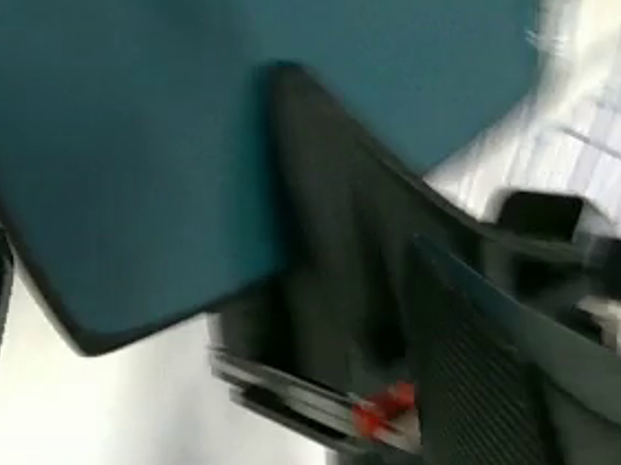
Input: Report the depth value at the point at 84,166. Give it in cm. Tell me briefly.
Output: 16.6 centimeters or so.
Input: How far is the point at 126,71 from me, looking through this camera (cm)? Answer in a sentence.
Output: It's about 16.6 centimeters away.
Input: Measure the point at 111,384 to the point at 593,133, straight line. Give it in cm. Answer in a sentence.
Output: They're about 34.8 centimeters apart.
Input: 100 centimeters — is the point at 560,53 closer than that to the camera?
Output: yes
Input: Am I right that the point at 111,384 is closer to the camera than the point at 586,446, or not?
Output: no
